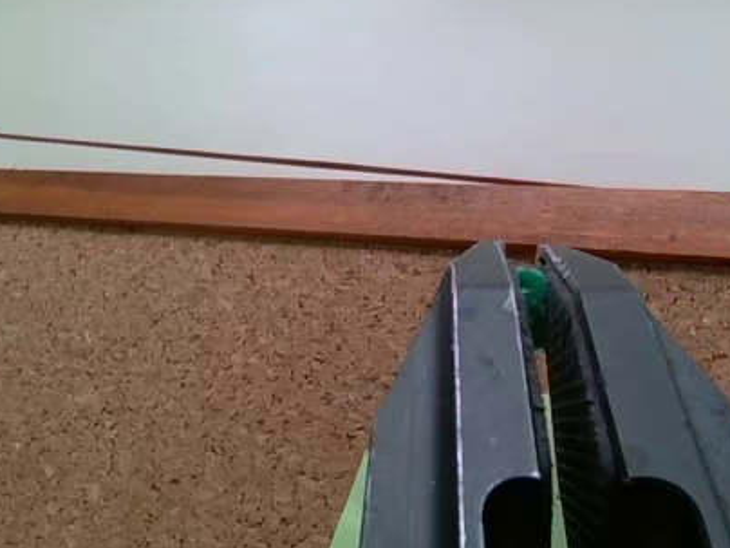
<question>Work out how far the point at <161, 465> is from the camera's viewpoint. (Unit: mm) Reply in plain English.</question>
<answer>Looking through the camera, the point at <161, 465> is about 144 millimetres away.</answer>
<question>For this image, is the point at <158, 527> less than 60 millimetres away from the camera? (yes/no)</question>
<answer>no</answer>
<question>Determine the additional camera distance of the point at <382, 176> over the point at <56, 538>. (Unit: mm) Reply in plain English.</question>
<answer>The range offset of the point at <382, 176> beyond the point at <56, 538> is 33 millimetres.</answer>
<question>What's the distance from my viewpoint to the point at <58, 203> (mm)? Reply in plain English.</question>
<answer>Measured from the camera, the point at <58, 203> is 205 millimetres away.</answer>
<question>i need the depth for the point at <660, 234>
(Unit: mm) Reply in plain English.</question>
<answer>Relative to the camera, the point at <660, 234> sits at a depth of 140 millimetres.</answer>
